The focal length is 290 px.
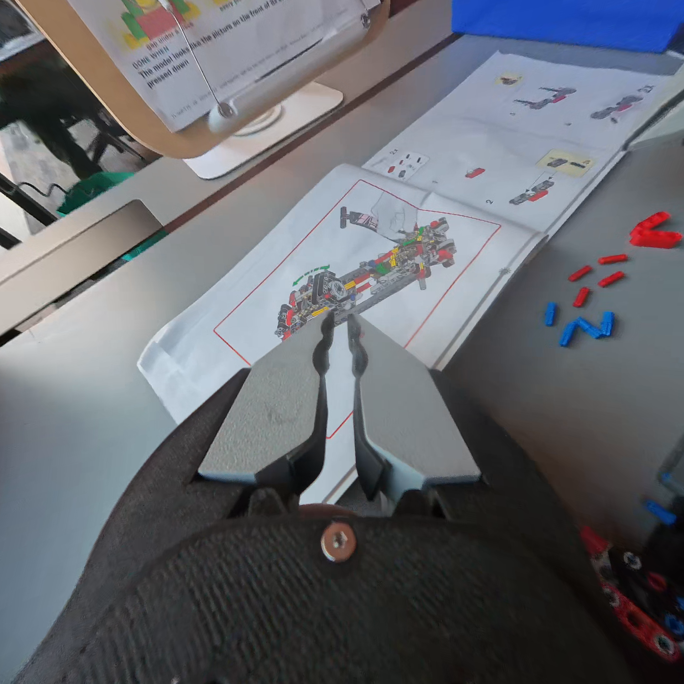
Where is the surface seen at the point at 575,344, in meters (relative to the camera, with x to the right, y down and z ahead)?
(0.142, 0.002, 0.175)

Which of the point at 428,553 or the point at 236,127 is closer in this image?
the point at 428,553

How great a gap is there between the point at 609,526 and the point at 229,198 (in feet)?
1.324

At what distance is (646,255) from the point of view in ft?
0.634

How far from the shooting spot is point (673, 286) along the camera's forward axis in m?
0.180

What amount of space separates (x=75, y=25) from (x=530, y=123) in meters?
0.387

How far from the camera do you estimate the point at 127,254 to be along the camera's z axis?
31.9cm

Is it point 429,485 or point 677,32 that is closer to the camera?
point 429,485

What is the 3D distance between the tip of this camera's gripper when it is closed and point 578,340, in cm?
14.8

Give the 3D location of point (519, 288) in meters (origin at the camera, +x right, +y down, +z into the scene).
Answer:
(0.125, -0.038, 0.201)

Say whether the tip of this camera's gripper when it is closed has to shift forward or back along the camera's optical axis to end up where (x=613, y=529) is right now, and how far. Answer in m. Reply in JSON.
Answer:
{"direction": "back", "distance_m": 0.021}

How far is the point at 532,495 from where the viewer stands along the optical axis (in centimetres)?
6.1

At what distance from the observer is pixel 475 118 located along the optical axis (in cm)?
30.0

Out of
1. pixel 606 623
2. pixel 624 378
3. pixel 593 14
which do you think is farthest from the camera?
pixel 593 14

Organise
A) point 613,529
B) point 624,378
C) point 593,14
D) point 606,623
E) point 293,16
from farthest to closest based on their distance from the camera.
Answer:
point 593,14 → point 293,16 → point 624,378 → point 613,529 → point 606,623

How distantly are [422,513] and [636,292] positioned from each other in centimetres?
22.2

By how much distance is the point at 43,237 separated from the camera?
369 millimetres

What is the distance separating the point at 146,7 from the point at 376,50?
35.1cm

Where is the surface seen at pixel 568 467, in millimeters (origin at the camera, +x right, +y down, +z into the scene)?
(115, 64, 146)

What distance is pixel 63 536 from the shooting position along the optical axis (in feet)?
0.592

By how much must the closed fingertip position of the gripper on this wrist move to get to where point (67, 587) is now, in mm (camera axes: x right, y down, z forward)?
(-158, 157, 14)

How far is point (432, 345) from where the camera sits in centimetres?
17.4

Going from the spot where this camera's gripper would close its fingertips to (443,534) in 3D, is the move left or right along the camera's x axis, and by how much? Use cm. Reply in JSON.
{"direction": "right", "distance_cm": 1.8}

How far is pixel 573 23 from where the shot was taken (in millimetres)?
326

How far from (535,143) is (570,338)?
0.203 m

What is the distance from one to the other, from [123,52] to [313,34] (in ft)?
0.578

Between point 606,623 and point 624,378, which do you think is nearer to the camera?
point 606,623
